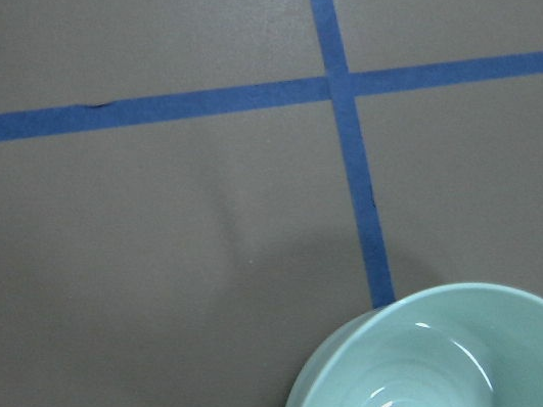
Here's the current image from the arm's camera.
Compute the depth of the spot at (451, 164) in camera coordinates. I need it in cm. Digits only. 20.1
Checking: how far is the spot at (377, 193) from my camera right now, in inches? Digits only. 7.6
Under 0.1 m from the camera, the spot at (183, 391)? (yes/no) No.
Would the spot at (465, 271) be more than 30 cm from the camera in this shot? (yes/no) No.
